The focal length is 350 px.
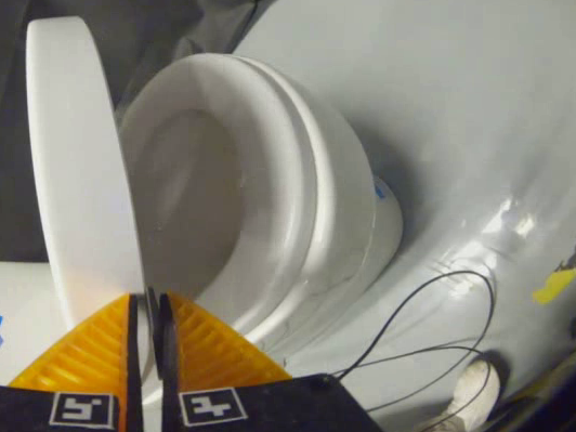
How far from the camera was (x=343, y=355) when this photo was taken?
0.629 m

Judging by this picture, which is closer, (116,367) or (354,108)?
(116,367)

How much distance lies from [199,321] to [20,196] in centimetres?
107.5

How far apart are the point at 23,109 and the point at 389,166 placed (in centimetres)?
93.0

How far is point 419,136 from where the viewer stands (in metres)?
0.581

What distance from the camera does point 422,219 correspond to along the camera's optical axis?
0.576m

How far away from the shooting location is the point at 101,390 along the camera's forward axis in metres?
0.078

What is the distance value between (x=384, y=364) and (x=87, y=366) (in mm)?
605

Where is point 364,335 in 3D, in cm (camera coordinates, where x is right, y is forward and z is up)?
(16.5, 61.4, -25.5)

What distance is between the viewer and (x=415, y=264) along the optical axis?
1.887 ft

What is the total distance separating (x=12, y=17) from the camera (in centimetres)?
51.7

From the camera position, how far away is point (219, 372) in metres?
0.098

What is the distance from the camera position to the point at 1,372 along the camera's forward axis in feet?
1.024

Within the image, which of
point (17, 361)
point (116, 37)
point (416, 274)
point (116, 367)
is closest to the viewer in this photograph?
point (116, 367)

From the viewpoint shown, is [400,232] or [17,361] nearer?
[17,361]

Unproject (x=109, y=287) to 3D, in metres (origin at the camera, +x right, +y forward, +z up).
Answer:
(-0.070, 0.129, -0.037)

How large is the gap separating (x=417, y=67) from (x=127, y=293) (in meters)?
0.640

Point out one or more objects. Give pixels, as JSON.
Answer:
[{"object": "open bowl", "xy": [201, 196]}, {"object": "white toilet lid", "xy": [82, 164]}, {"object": "seat", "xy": [300, 174]}]
